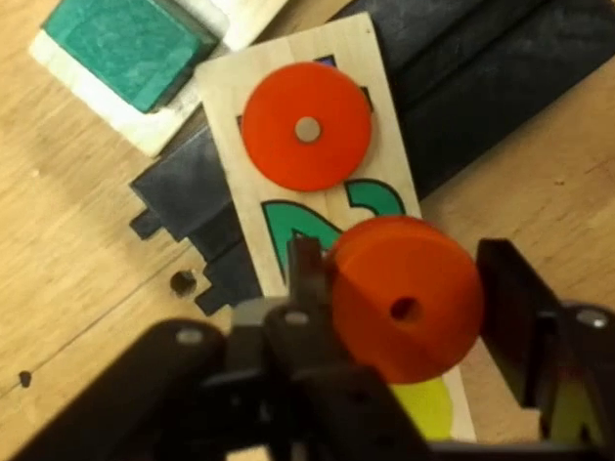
Which is farther from the spot the photo was taken from, the point at (19,316) or the black grooved slab at (515,69)? Answer in a sentence. -> Of the point at (19,316) and the black grooved slab at (515,69), the one with the larger depth is the point at (19,316).
Next: the orange disc at (407,270) or the spot at (309,128), which is closer to the camera? Answer in a sentence. -> Of the orange disc at (407,270) and the spot at (309,128), the one in front from the camera's view is the orange disc.
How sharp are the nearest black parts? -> Blurry, out of focus
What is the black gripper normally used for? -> It is used for grasping and holding objects.
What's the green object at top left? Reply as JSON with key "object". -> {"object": "block"}
Find the distance between the black grooved slab at (515,69) and the spot at (309,128). Report lengths in cm. Answer in a sentence. -> The real-world distance between the black grooved slab at (515,69) and the spot at (309,128) is approximately 7.0 cm.
Is the wooden board at (389,157) at a shallower depth than the point at (126,236)? Reply YES or NO. -> YES
